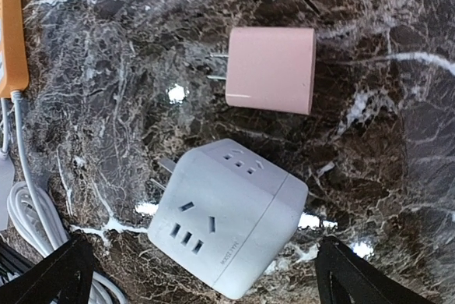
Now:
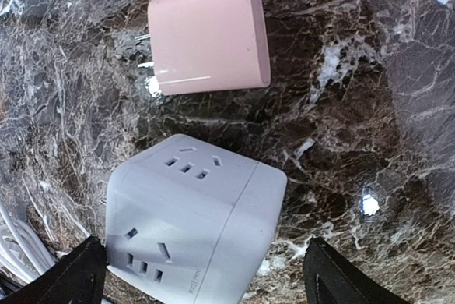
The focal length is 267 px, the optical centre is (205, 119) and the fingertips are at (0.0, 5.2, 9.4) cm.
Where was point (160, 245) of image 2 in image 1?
[210, 219]
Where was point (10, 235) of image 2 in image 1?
[28, 201]
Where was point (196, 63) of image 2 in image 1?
[260, 86]
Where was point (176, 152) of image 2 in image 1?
[230, 151]
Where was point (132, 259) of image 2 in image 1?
[178, 229]
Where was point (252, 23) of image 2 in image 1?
[310, 66]
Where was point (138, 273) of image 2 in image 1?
[179, 243]
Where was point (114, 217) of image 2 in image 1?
[175, 192]
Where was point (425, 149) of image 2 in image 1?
[420, 188]
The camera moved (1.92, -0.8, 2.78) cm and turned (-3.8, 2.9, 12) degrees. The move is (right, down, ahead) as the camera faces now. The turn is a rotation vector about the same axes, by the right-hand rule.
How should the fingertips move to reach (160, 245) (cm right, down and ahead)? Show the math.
Match in image 1: (210, 219)
Lens distortion: too large to triangulate
Estimated depth ≈ 8.1 cm
Right of the camera ≈ -1.5 cm
Down from the camera ≈ 4.2 cm
Offset = (right, down, depth) - fingertips = (-1.5, 4.2, 8.1) - (0.0, 5.2, 9.4) = (-1.5, -1.0, -1.3) cm
Would the fingertips close on that exact spot? maybe
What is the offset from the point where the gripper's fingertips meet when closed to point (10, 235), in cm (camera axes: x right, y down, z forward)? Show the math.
Match in image 1: (28, 201)
Lens distortion: too large to triangulate
Estimated depth ≈ 20.4 cm
Right of the camera ≈ -19.9 cm
Down from the camera ≈ 11.9 cm
Offset = (right, down, depth) - fingertips = (-19.9, 11.9, 20.4) - (0.0, 5.2, 9.4) = (-19.9, 6.7, 11.0) cm
Would the fingertips close on that exact spot? no
